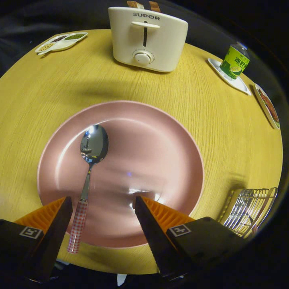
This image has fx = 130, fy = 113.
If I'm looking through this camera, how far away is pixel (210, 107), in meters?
0.220m
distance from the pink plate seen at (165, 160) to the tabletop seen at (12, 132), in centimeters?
25.8cm
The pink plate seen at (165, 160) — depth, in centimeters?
16.9cm
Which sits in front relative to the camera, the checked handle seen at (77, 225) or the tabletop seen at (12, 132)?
The checked handle
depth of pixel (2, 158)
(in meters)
0.125m
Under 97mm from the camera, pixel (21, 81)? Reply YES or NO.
NO
